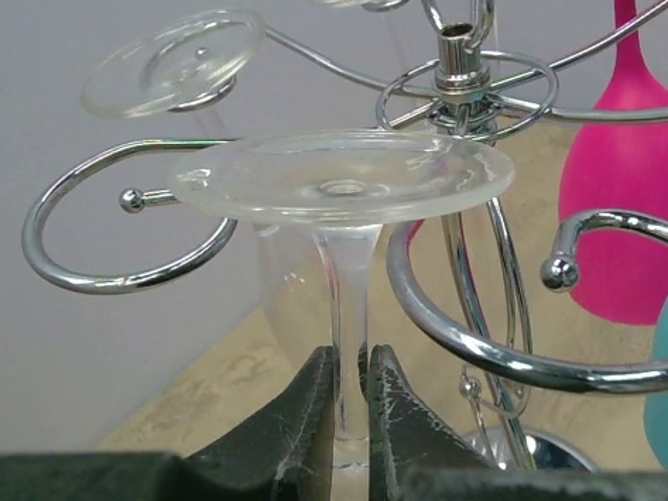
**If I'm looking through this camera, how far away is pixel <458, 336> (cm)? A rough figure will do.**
Roughly 7 centimeters from the viewpoint.

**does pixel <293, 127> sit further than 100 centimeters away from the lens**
no

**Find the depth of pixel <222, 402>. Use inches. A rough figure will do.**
Roughly 21 inches.

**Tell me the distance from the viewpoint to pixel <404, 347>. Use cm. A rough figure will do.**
I'd say 51 centimeters.

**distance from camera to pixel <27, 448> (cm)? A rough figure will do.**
Its depth is about 49 centimeters.

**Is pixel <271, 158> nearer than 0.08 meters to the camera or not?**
no

